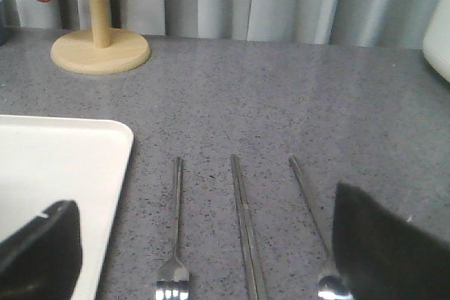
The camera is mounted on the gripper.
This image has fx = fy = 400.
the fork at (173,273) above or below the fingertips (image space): below
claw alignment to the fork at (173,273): 2.7 cm to the left; 15.2 cm down
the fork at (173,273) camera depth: 31.3 cm
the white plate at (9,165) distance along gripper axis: 26.5 cm
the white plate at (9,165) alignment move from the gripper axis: 19.8 cm to the left; 11.9 cm down
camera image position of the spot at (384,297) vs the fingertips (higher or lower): lower
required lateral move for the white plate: left
